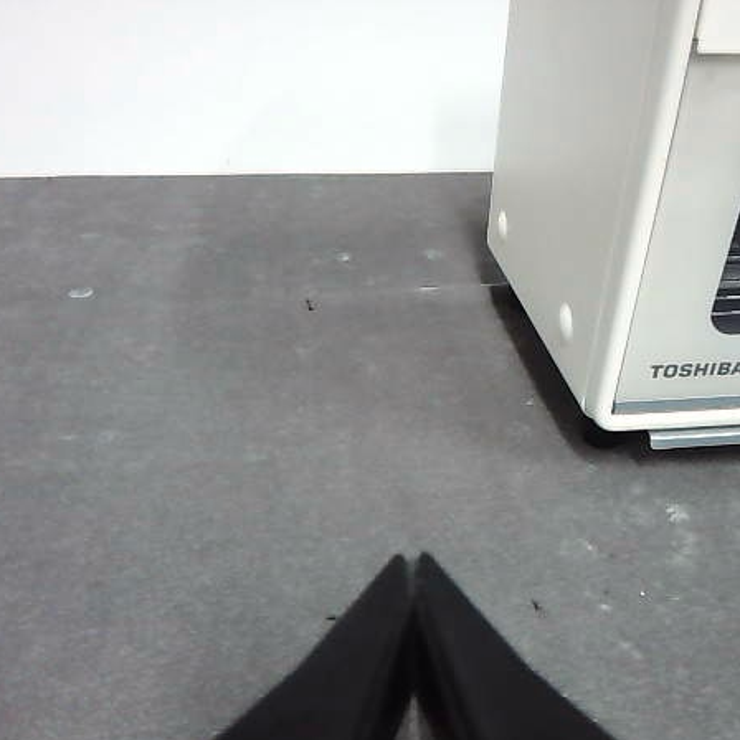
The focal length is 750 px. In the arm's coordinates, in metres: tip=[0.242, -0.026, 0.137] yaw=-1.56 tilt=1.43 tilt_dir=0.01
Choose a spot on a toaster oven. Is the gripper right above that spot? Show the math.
Toaster oven: at (711, 203)
Where the gripper would land: below the picture
Error right in the picture ≈ 0.106 m
Error up in the picture ≈ 0.176 m
Picture right, in the arm's axes = (cos(yaw), sin(yaw)) = (cos(-1.56), sin(-1.56)) = (0.011, -1.000)
Picture up, in the arm's axes = (-sin(yaw), cos(yaw)) = (1.000, 0.011)
Move = error right × picture right + error up × picture up = 0.106 × (0.011, -1.000) + 0.176 × (1.000, 0.011) = (0.177, -0.104) m
Target = tip + move = (0.242, -0.026) + (0.177, -0.104) = (0.419, -0.130) m
Distance to move = √(0.177² + (-0.104)²) = 0.205 m
Lined up (within 0.02 m)? 0.205 ≥ 0.02, so no
